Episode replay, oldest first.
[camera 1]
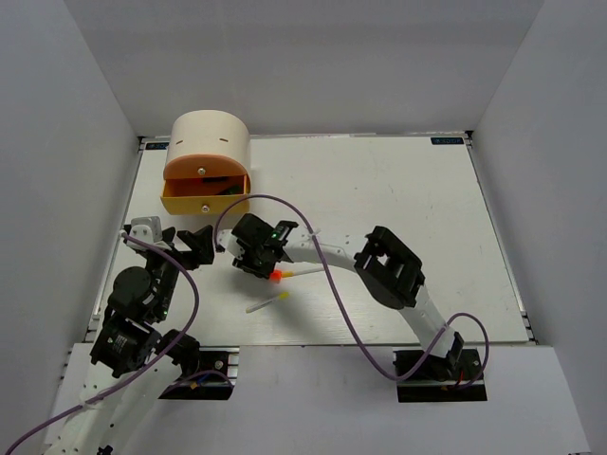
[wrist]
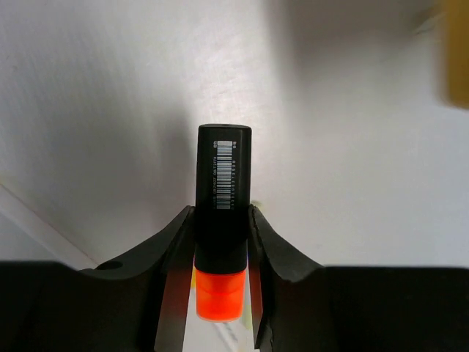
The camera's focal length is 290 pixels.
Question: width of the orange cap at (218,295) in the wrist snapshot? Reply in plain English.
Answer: My estimate is 2.4 centimeters.

